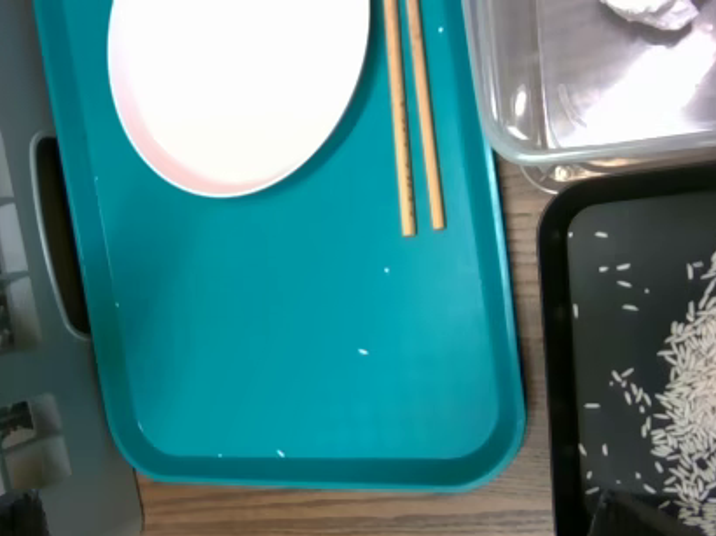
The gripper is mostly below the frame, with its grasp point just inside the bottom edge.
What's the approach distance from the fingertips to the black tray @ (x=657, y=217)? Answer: Roughly 18.8 cm ahead of the tips.
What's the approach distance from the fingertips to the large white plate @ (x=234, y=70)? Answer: Roughly 31.3 cm ahead of the tips.
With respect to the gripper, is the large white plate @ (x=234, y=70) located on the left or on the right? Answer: I'd say left.
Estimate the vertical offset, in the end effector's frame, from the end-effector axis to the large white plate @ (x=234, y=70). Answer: Move the gripper 6.2 cm up.
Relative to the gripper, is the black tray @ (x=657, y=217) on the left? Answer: no
